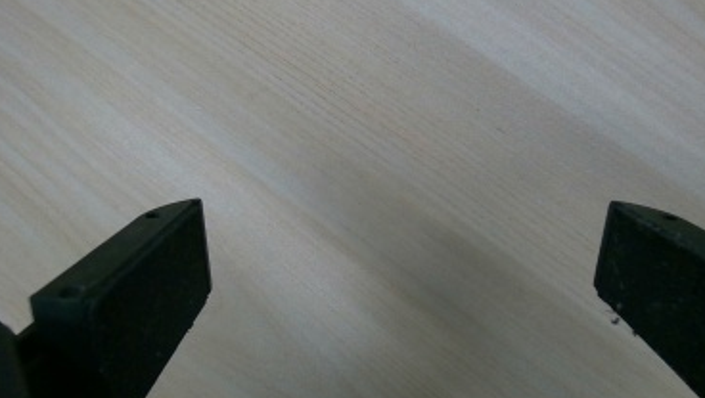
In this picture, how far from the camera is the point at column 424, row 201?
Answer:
About 14.7 centimeters.
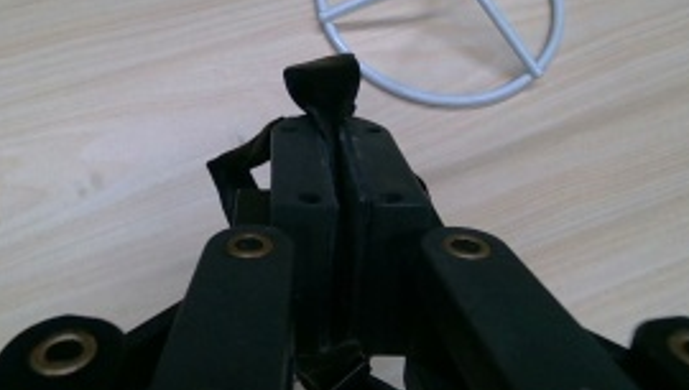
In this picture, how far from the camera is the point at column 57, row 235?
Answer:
About 24.5 centimeters.
